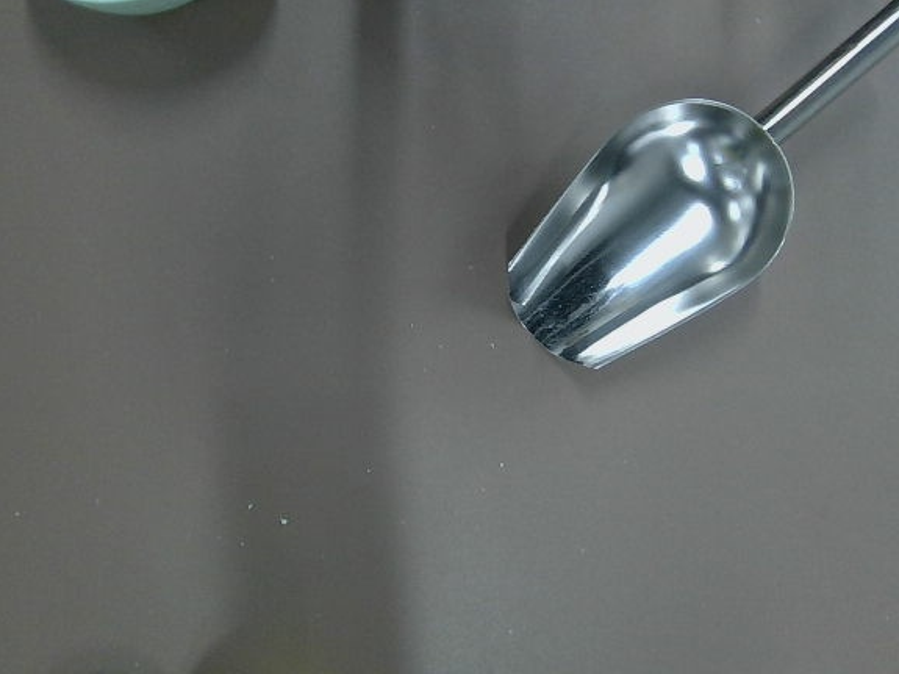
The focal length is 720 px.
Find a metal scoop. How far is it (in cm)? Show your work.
Location: (673, 219)
Endpoints: (687, 100), (778, 249)
Span in pixels = √((778 − 687)² + (249 − 100)²) = 175 px
Real span ≈ 8.5 cm
Depth = focal length × real span ÷ span in pixels = 720 × 8.5 ÷ 175 = 35.0 cm
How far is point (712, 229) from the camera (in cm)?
36.2
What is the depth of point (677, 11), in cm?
39.2
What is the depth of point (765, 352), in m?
0.384
